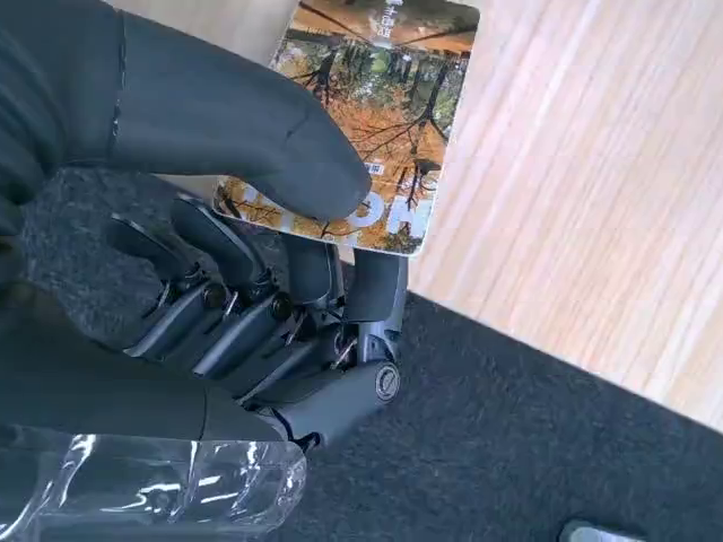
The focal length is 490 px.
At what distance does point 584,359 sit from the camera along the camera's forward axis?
204mm

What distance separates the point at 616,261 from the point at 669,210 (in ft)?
0.100

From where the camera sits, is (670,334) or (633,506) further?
(633,506)

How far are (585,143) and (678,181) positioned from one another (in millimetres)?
47

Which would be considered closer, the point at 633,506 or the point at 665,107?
the point at 665,107

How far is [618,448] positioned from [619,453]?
12mm

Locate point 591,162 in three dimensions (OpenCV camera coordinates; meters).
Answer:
(0.088, -0.042, 0.187)

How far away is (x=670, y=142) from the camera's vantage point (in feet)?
0.637

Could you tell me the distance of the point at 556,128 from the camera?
7.10 inches

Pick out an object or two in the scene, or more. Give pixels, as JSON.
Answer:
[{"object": "card", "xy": [386, 103]}]

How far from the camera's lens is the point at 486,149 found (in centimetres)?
17.3

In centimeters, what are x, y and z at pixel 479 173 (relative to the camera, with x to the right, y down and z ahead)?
(4.2, -3.5, 17.4)

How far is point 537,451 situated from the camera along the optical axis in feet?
3.229

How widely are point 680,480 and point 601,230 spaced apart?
1.223 m

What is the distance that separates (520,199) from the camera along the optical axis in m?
0.182

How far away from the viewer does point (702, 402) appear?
0.222m

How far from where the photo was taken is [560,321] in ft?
0.650

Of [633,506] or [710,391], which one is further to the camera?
[633,506]
